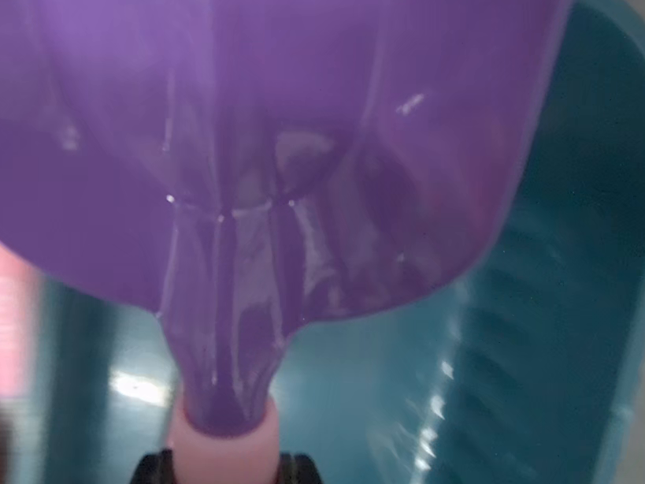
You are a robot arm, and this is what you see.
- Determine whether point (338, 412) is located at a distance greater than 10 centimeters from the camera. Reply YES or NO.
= YES
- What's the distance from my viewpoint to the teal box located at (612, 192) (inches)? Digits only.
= 7
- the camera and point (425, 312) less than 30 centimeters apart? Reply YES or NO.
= YES
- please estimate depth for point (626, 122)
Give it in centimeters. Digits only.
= 16
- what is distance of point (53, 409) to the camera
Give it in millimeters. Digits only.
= 132
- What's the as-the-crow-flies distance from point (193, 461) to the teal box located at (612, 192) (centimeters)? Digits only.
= 15
